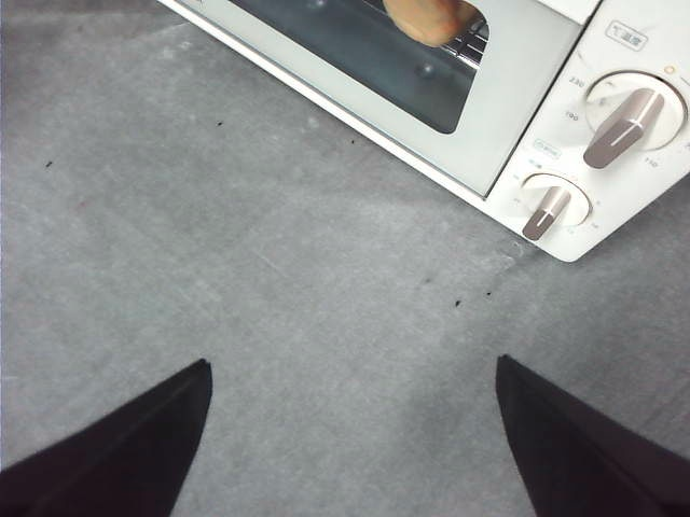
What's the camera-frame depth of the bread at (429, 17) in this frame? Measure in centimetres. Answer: The bread at (429, 17) sits about 25.4 cm away.
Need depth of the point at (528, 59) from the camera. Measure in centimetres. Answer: Roughly 20.1 cm.
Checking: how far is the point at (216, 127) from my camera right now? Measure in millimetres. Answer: 361 mm.
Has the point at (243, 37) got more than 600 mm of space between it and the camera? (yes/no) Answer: No
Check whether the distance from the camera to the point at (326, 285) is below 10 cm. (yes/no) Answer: No
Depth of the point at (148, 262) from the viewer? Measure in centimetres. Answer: 32.3 cm or so.
